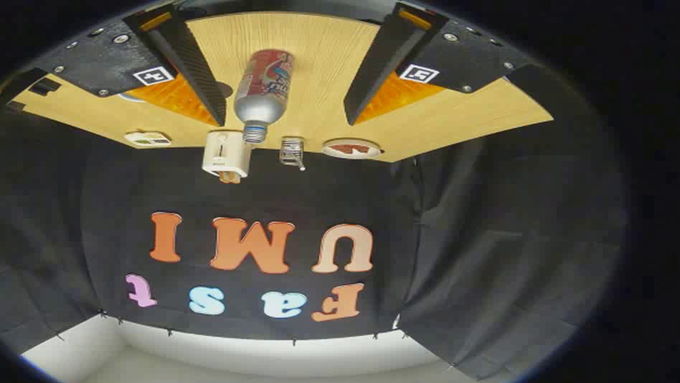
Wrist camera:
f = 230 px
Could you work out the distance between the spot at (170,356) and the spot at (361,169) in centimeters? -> 177.7
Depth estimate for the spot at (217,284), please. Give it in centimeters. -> 79.6
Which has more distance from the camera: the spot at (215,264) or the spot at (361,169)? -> spot at (361,169)
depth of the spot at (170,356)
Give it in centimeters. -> 85.2
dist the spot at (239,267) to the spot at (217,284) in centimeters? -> 13.5
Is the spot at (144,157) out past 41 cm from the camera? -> Yes
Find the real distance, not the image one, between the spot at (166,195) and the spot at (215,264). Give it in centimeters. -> 38.5
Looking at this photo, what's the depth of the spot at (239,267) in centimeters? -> 82.8
